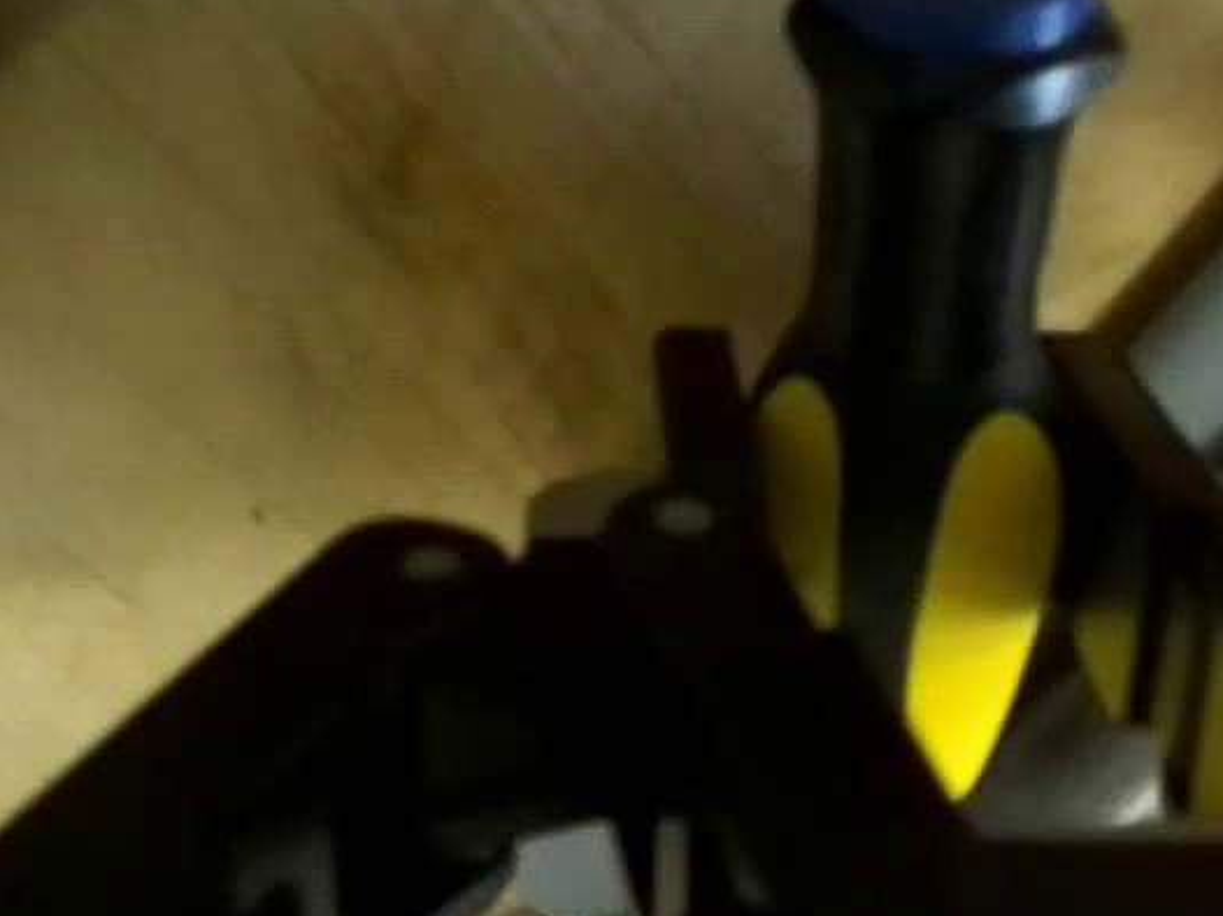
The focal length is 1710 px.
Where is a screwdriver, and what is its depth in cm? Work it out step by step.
Location: (952, 26)
Endpoints: (809, 81), (1076, 115)
Size in pixels = √((1076 − 809)² + (115 − 81)²) = 269 px
Real size ≈ 2.1 cm
Depth = focal length × real size / size in pixels = 1710 × 2.1 / 269 = 13.3 cm
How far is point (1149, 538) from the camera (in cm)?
13.4
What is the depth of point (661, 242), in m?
0.18
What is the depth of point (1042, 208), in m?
0.14
